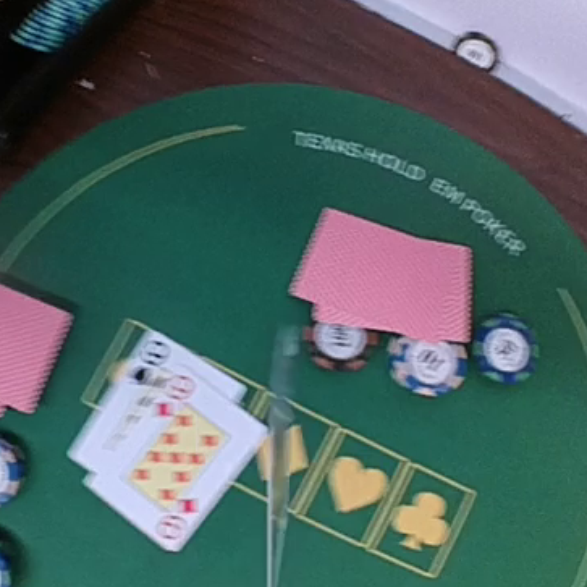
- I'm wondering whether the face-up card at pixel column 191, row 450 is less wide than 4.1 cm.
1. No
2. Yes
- 1
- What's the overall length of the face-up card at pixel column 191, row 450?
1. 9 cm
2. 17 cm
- 1
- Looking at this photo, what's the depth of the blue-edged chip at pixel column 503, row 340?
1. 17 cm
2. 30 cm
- 2
